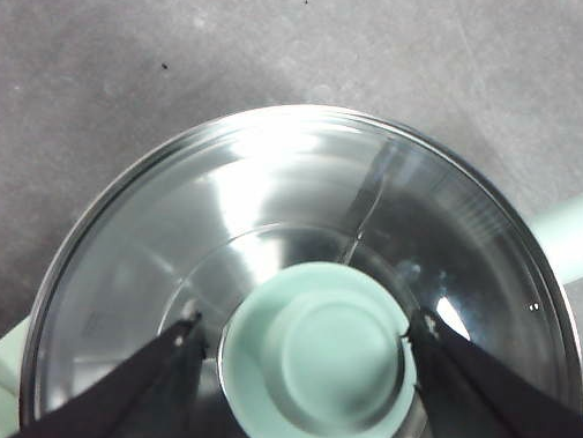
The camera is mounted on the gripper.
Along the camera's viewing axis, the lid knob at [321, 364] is 0.111 meters out.
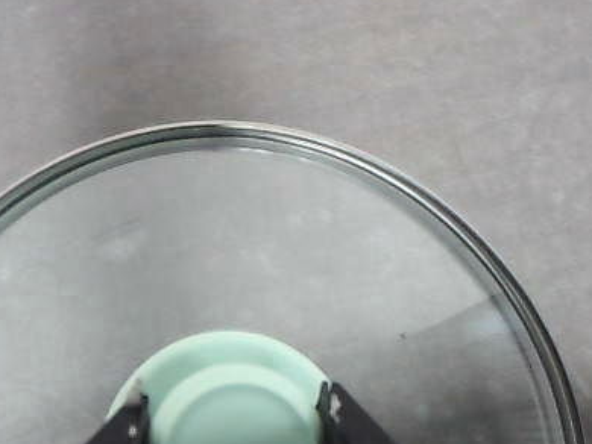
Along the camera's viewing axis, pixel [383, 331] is 0.370 meters out.
